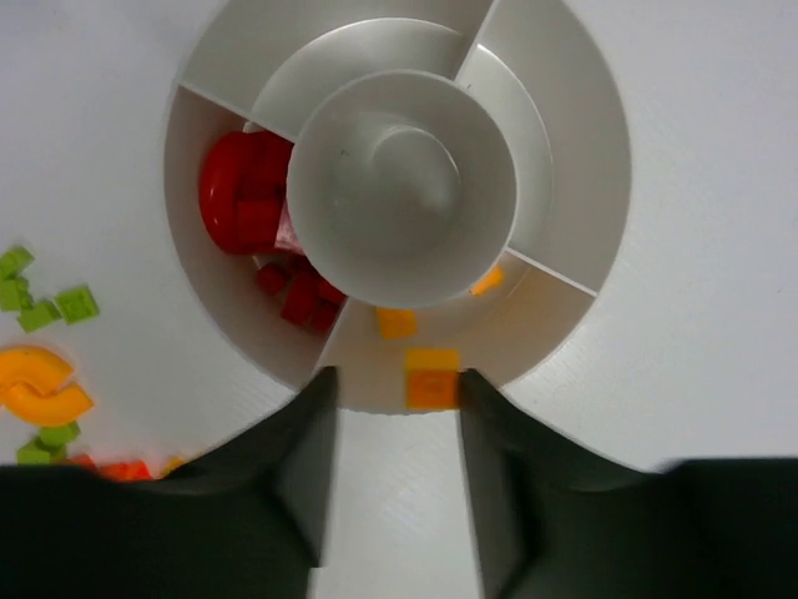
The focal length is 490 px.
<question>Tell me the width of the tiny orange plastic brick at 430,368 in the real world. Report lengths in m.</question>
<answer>0.014</answer>
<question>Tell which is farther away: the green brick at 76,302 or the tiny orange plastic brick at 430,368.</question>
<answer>green brick</answer>
